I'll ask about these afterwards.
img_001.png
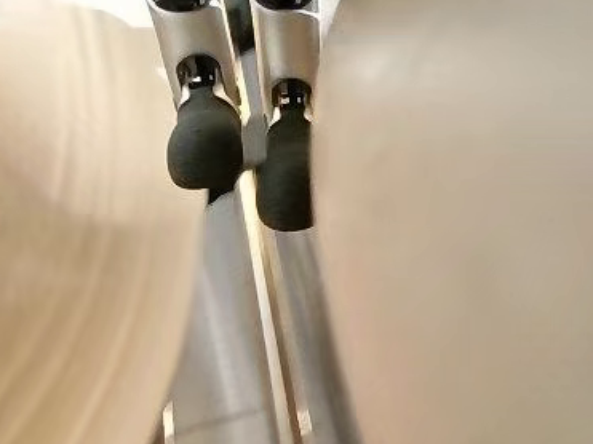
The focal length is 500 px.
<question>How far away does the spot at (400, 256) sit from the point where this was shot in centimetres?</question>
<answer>8.3</answer>
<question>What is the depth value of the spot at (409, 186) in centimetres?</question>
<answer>7.8</answer>
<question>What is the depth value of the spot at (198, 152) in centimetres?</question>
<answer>9.1</answer>
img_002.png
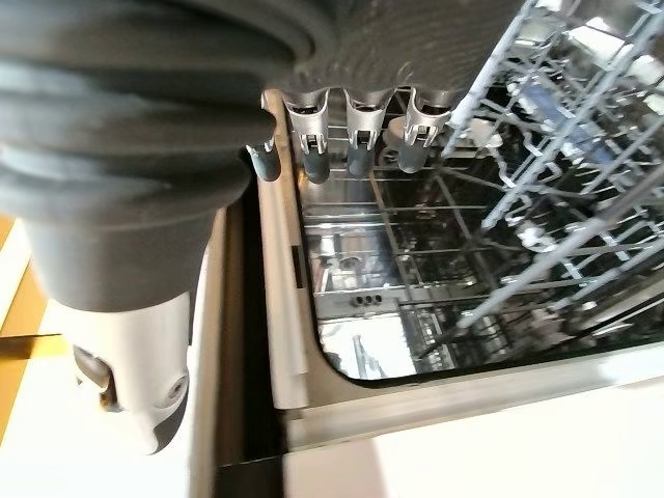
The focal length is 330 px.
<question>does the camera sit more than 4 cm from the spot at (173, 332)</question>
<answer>yes</answer>
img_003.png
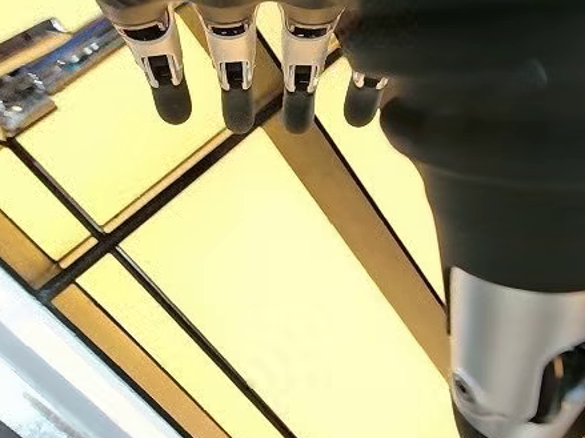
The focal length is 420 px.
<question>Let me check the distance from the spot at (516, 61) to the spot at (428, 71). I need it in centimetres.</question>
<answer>1.0</answer>
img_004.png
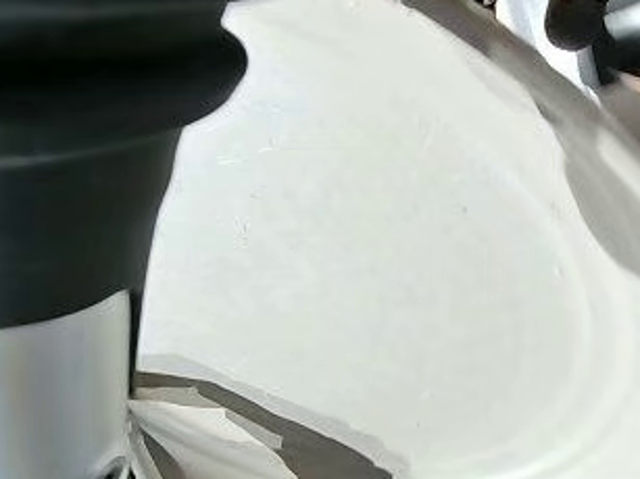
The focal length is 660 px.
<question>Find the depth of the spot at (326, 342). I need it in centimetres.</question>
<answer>18.1</answer>
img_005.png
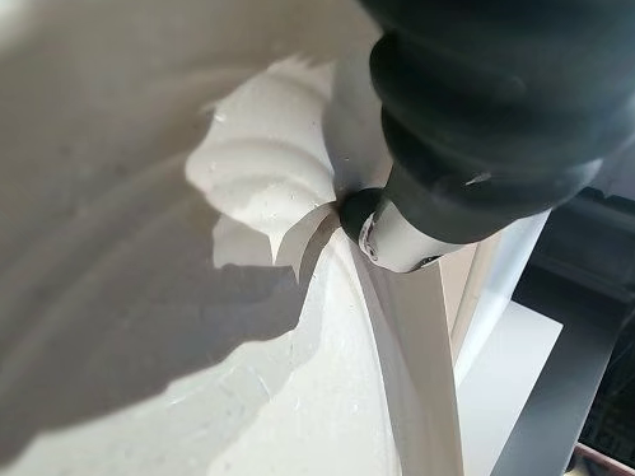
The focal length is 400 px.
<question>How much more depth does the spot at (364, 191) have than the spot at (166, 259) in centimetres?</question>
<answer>4.0</answer>
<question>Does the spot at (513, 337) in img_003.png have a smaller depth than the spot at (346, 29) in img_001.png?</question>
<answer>yes</answer>
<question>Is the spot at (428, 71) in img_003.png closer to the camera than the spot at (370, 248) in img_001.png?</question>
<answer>yes</answer>
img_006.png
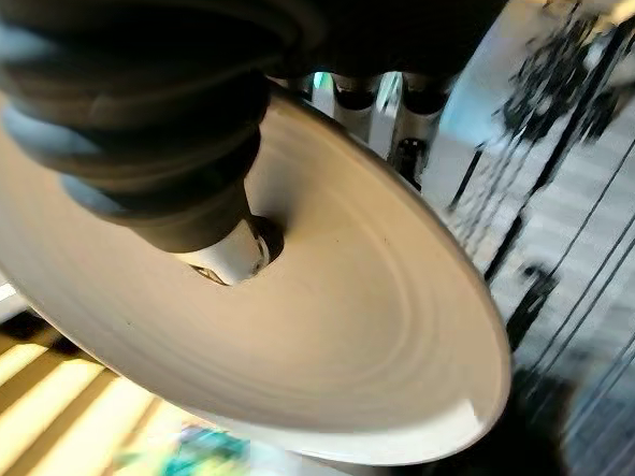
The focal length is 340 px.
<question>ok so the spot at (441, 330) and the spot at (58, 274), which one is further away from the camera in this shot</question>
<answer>spot at (58, 274)</answer>
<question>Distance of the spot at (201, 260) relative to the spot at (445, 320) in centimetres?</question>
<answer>7.7</answer>
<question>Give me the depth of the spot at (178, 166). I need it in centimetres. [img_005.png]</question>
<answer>7.1</answer>
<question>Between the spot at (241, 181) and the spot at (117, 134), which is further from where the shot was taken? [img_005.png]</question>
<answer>spot at (241, 181)</answer>
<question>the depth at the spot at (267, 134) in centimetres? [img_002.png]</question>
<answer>6.2</answer>
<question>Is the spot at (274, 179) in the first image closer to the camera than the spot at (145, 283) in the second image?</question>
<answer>no</answer>
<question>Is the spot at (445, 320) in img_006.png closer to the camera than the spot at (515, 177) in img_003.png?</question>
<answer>no</answer>
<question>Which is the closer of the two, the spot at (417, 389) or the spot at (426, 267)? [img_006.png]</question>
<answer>spot at (426, 267)</answer>
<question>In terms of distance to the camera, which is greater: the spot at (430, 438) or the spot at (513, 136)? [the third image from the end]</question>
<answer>spot at (430, 438)</answer>
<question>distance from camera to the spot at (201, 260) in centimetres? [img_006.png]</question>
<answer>8.0</answer>
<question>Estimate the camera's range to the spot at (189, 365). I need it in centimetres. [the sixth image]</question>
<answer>19.1</answer>
